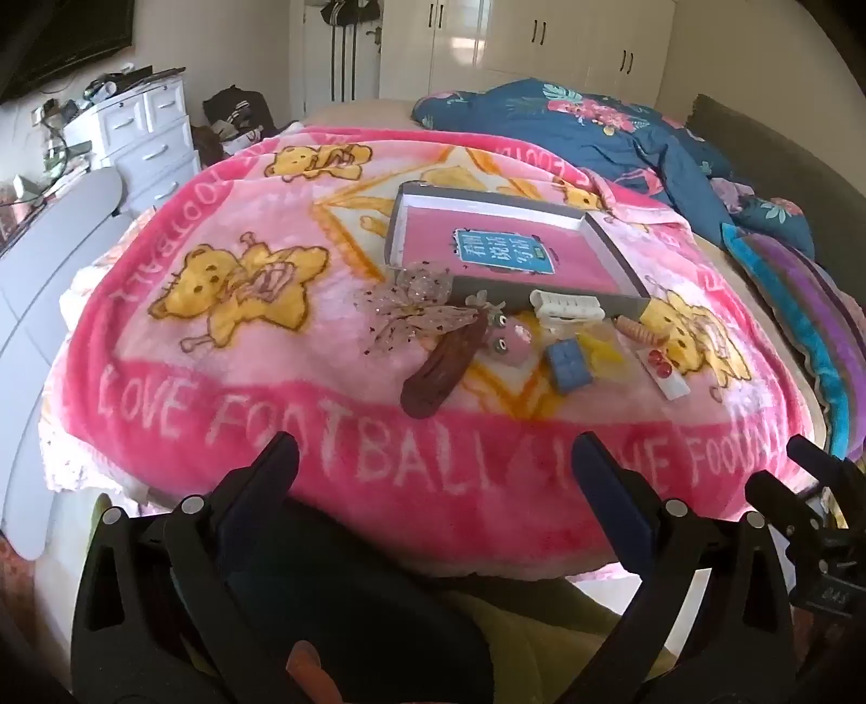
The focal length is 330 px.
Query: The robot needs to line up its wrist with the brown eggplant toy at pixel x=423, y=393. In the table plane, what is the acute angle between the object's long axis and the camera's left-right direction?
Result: 58°
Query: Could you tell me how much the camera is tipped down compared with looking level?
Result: 50°
